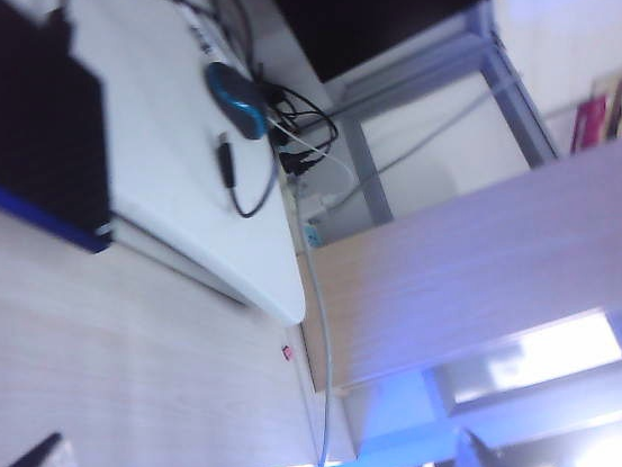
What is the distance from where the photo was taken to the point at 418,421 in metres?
0.733

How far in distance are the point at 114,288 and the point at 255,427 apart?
0.213 metres

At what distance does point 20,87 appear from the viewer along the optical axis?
0.239 metres

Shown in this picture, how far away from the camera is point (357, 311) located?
711 millimetres

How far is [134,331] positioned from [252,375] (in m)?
0.186

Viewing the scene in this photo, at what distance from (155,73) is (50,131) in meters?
0.197

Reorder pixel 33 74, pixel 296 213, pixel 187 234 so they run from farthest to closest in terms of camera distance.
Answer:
pixel 296 213 → pixel 187 234 → pixel 33 74

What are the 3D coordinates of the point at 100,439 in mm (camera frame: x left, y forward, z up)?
(124, 301, -121)

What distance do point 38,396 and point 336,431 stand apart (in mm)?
503

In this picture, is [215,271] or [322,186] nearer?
[215,271]

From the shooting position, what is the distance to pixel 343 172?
34.11 inches

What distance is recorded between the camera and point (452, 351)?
2.110ft

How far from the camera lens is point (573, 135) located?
3.944 ft

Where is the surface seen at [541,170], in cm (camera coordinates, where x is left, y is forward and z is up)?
(-30.2, 67.4, 8.2)

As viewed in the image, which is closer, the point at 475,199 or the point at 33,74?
the point at 33,74

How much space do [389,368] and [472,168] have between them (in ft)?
1.238

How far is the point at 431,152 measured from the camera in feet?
2.877

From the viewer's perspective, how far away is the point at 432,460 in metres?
0.710

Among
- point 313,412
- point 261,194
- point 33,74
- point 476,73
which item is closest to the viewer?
point 33,74

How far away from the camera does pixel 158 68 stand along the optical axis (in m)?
0.434

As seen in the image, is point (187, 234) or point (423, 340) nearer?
point (187, 234)

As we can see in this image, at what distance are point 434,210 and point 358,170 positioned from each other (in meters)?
0.220

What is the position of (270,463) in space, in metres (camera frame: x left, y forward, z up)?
(0.039, 0.491, -0.221)
